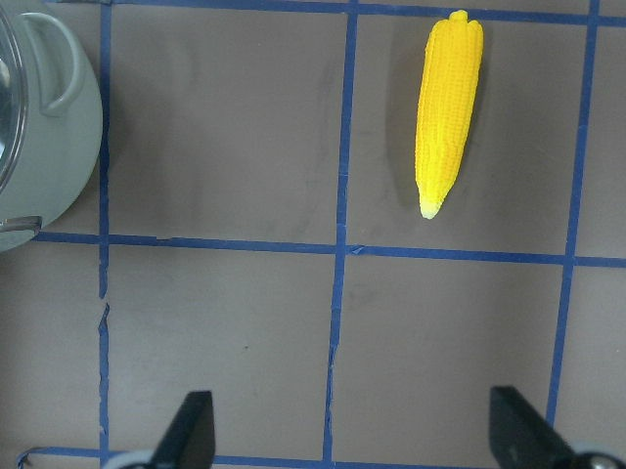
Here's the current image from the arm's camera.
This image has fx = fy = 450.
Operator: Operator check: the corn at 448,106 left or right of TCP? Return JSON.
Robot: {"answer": "right"}
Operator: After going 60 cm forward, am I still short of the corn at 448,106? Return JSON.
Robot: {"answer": false}
